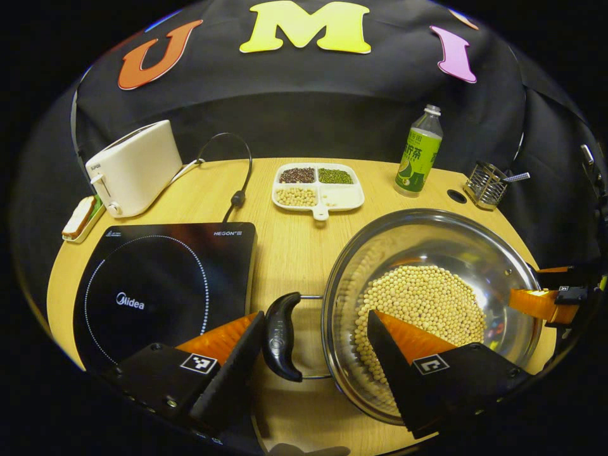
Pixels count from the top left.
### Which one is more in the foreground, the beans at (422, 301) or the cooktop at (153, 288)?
The cooktop.

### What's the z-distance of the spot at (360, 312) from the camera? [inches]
7.2 in.

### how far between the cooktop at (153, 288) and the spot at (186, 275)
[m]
0.044 m.

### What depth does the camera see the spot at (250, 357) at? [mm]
98 mm.

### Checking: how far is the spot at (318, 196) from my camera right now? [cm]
32.3 cm.

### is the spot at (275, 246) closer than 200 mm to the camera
No.

